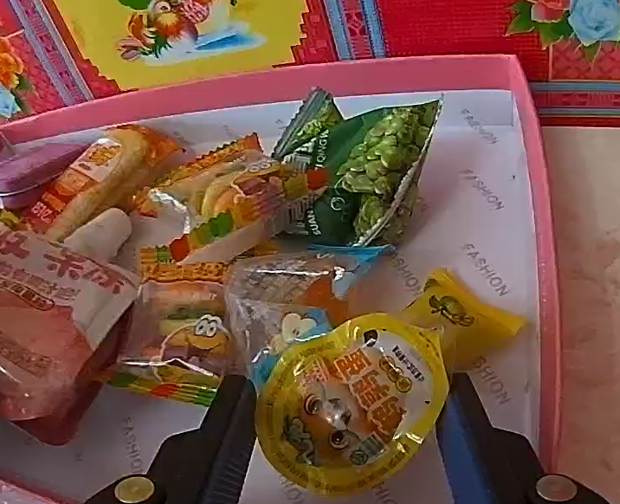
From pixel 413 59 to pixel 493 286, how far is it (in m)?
0.09

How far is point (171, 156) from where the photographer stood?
233mm

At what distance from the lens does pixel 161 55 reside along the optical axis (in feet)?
0.72

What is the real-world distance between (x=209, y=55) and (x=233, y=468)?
0.18 meters

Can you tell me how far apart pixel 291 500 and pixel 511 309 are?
8.5 centimetres

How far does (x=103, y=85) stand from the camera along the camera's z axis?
0.783 ft

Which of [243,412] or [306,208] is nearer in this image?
[243,412]

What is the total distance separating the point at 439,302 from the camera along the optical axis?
0.14 metres

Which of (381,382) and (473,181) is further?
(473,181)

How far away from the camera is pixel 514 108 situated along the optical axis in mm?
188

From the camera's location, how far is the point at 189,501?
75mm

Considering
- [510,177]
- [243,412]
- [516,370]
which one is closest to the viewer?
[243,412]

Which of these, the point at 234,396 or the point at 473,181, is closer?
the point at 234,396

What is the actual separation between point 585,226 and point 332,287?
0.09 meters

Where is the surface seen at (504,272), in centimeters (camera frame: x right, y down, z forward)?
(6.1, 0.6, 15.9)

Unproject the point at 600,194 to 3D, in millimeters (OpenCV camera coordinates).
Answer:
(104, -21, 171)

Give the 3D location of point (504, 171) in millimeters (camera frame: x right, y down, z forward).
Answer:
(71, -29, 184)

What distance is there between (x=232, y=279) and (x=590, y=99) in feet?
0.52

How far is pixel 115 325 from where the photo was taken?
161 millimetres

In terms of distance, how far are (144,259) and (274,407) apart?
86 mm

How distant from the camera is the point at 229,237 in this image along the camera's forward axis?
156 mm

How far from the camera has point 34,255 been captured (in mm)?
166

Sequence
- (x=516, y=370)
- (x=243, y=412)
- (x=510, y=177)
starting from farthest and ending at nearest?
(x=510, y=177) → (x=516, y=370) → (x=243, y=412)
